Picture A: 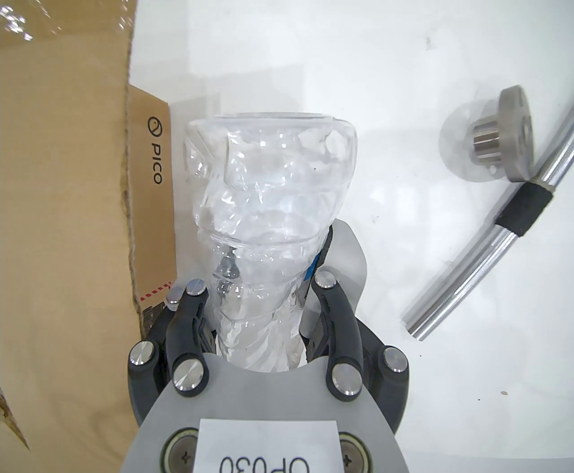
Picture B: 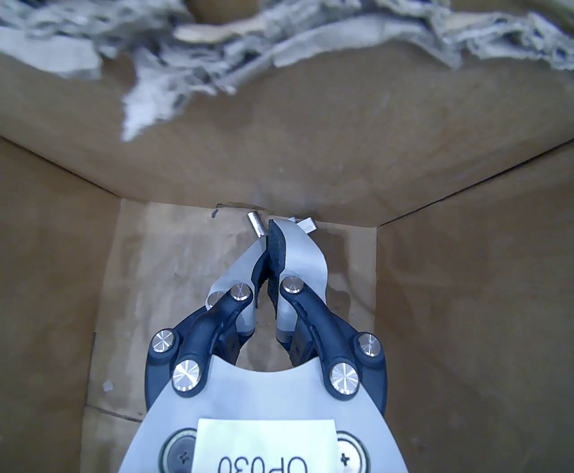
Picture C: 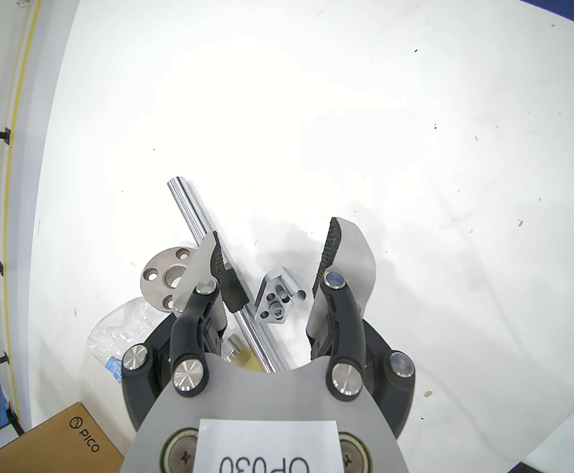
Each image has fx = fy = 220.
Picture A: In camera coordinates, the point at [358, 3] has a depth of 5.6 inches.
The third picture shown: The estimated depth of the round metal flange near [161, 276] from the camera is 6.8 inches.
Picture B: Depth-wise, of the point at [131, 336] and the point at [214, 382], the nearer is the point at [214, 382].
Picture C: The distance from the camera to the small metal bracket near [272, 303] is 6.0 inches.
